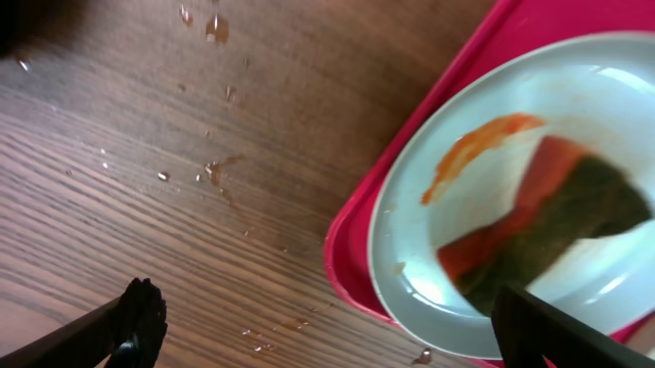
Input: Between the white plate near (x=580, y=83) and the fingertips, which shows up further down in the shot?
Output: The fingertips.
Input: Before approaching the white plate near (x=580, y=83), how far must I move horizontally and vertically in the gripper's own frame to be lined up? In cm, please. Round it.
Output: Right: 12 centimeters / up: 5 centimeters.
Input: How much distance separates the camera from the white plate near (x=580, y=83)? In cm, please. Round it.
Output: 15 centimeters.
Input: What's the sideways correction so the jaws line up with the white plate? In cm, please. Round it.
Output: Right: 12 centimeters.
